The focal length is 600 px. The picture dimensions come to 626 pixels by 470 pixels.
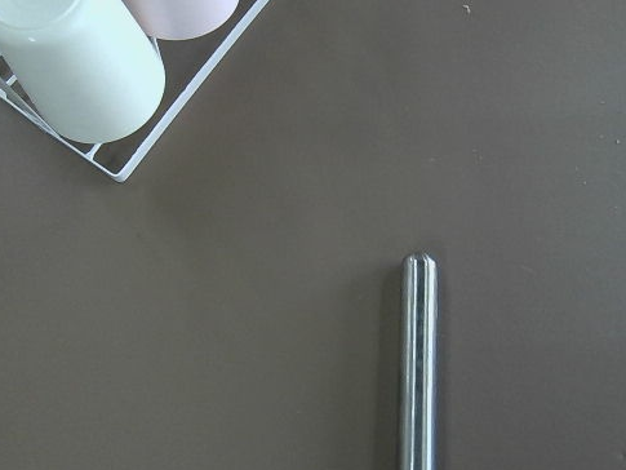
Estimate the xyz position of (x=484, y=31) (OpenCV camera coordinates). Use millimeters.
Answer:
(129, -153, 458)

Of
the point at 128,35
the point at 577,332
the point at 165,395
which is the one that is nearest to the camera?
the point at 128,35

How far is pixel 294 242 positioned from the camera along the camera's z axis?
16.46 inches

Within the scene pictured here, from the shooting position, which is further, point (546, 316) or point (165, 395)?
point (546, 316)

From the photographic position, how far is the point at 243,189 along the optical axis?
0.42 meters

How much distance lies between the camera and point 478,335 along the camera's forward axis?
414mm

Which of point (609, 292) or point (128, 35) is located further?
point (609, 292)

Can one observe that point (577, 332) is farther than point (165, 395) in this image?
Yes

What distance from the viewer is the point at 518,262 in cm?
42.5

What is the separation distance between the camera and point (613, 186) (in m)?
0.44

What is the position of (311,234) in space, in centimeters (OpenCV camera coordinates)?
(-0.1, 0.0, 42.0)

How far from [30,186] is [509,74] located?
0.36 m

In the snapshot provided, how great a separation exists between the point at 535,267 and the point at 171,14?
11.45 inches

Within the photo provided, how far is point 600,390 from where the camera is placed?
0.41 meters

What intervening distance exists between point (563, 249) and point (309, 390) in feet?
0.67

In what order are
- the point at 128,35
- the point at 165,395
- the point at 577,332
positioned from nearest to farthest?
1. the point at 128,35
2. the point at 165,395
3. the point at 577,332

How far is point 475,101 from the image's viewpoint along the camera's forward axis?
44.7 cm

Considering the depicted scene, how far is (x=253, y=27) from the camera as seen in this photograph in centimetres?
44.7

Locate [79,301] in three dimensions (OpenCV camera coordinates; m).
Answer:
(-0.158, 0.045, 0.401)

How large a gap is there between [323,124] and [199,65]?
0.10 meters

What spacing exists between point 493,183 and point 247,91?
190 mm

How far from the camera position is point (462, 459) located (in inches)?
15.64

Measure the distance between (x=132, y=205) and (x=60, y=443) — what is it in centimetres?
16.3
